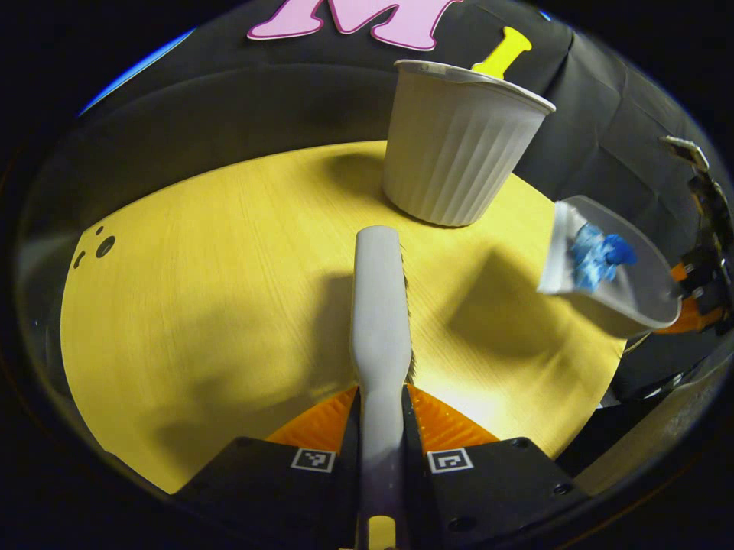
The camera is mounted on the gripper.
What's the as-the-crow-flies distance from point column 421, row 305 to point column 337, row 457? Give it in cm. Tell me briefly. Best guess: 17.8 cm.
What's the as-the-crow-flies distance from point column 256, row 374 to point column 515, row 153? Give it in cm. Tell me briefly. Best guess: 33.6 cm.
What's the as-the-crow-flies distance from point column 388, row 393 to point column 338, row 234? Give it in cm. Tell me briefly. Best guess: 21.1 cm.
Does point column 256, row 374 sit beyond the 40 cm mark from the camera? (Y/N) N
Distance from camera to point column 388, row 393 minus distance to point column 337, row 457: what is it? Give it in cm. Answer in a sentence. Point column 388, row 393 is 3.6 cm farther back.
